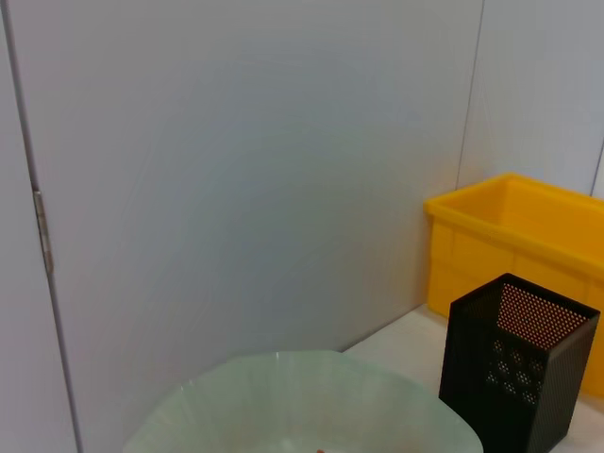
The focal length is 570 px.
For this image, determine the depth of pixel column 455, row 121. Reply in plain English. Pixel column 455, row 121 sits about 53.9 cm away.
need distance pixel column 21, row 32 to pixel column 452, row 233
Reply in plain English. About 39.1 cm, straight-line.
I'd like to know which is nearer the camera: pixel column 21, row 32 or pixel column 417, row 199. Reply in plain English. Pixel column 21, row 32, I think.
